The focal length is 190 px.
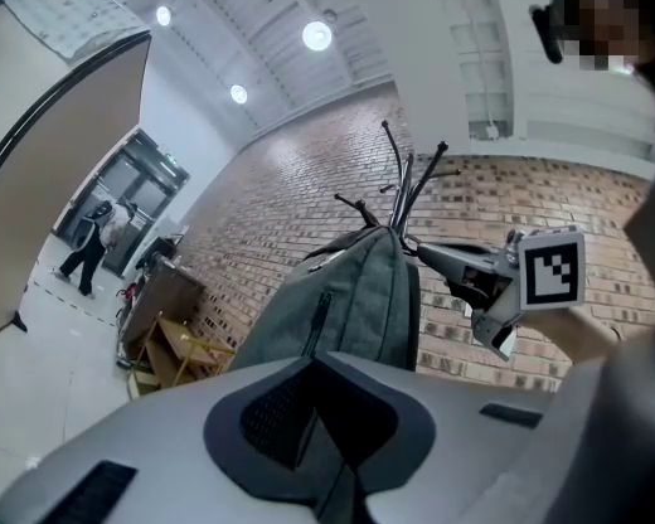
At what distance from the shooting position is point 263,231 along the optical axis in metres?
1.629

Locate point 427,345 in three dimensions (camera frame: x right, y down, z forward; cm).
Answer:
(39.0, 32.0, 66.1)

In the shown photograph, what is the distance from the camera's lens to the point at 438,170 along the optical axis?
1086 millimetres

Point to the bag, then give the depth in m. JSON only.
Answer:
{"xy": [358, 302], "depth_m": 0.202}

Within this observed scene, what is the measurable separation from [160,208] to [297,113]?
3737 millimetres

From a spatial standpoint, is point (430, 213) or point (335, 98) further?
point (335, 98)

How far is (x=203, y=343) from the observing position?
2.739ft

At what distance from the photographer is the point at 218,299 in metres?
1.421

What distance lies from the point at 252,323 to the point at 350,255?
3.550ft

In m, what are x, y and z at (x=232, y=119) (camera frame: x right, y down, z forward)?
(-2.382, -3.741, 3.879)

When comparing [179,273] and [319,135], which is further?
[319,135]

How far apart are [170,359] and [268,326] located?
1.508 meters

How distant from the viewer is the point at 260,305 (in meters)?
1.172

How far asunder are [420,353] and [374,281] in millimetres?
633

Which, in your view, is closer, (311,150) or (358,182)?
(358,182)

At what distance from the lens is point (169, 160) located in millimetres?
3052

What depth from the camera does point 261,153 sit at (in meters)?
3.237

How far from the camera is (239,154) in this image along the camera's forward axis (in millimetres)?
4342
